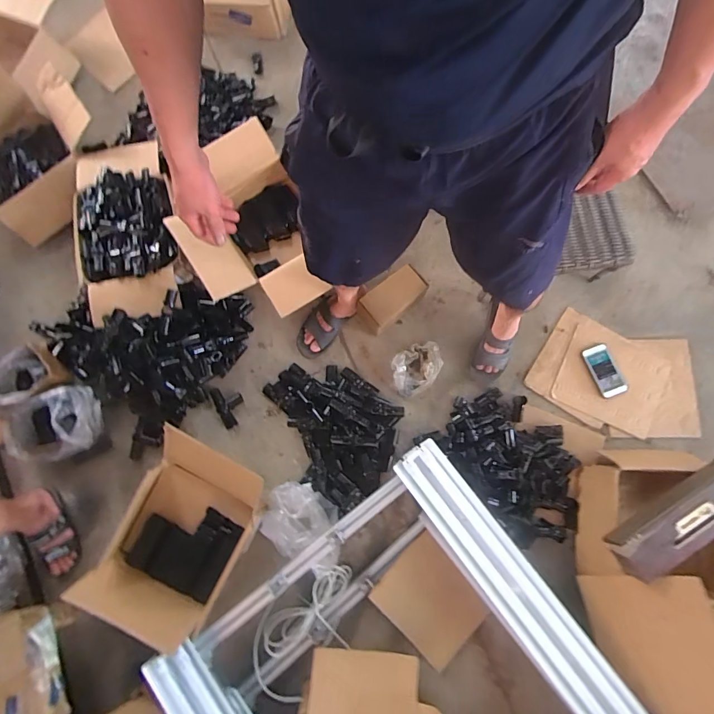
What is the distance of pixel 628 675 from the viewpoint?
3.328 ft

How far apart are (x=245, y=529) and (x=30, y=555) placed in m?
0.796

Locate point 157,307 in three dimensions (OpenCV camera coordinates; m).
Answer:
(-0.577, -0.144, 1.183)

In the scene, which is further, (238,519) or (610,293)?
(610,293)

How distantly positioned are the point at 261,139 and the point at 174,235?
396 mm

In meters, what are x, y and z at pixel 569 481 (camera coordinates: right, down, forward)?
(0.618, 0.360, 1.190)

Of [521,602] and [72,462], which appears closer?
[521,602]

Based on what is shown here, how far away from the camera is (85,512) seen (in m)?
1.310

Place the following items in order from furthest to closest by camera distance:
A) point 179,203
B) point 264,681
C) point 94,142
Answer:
1. point 94,142
2. point 264,681
3. point 179,203

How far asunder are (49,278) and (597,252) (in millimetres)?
1719

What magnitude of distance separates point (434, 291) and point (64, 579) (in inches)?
59.67

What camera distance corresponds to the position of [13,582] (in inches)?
51.03

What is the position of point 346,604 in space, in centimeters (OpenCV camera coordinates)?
(-3.1, 71.5, 118.5)

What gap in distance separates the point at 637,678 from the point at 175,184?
146.2 cm

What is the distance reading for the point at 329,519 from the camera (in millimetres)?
1167

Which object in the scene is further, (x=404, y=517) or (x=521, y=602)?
(x=404, y=517)

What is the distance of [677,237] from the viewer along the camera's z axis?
1315mm

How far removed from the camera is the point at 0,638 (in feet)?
3.194

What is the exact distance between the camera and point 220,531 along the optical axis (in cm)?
115.0

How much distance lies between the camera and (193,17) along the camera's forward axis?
1.435 feet

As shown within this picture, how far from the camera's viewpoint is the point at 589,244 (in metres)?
1.102

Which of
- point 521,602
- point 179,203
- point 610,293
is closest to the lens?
point 179,203

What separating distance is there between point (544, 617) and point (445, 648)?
298mm
